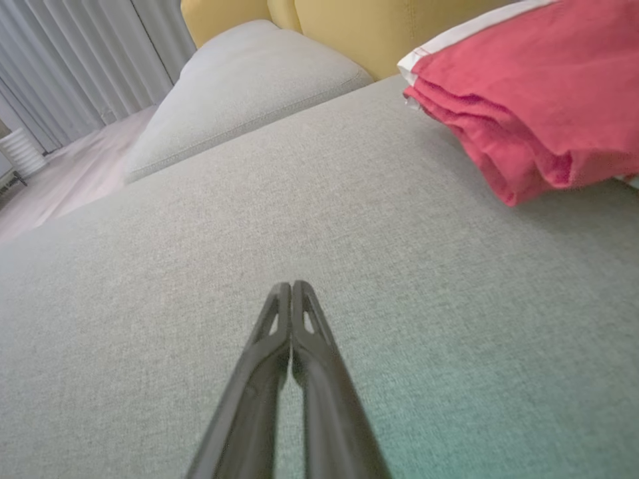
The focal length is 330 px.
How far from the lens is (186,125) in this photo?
0.68 metres

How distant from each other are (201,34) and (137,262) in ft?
9.63

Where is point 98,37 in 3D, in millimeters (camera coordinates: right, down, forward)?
(-2122, -1957, 3056)

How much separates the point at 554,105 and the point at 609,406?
131 mm

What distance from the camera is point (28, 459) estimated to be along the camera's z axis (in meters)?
0.15

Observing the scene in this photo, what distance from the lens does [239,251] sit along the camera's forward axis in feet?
0.74

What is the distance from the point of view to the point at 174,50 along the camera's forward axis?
3.29m

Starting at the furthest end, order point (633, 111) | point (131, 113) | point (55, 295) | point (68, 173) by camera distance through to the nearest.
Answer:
point (131, 113)
point (68, 173)
point (55, 295)
point (633, 111)

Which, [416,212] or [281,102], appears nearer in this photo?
[416,212]

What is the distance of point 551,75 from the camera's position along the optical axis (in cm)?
18.0

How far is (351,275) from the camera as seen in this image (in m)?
0.19

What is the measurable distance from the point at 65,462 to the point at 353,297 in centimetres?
17.7

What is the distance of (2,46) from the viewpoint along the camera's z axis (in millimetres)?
2827

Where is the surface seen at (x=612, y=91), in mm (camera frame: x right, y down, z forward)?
(137, -69, 165)

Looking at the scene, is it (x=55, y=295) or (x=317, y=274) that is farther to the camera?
(x=55, y=295)

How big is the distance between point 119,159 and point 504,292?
256.0cm

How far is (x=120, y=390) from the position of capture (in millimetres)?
170

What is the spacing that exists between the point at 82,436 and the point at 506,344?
0.717 feet

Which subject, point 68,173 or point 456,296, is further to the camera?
point 68,173

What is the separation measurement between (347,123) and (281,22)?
6.010 feet

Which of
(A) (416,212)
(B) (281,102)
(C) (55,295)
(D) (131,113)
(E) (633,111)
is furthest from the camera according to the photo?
(D) (131,113)

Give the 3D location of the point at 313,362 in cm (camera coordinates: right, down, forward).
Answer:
(-0.1, 2.7, 7.2)

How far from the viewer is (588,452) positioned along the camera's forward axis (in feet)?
0.38
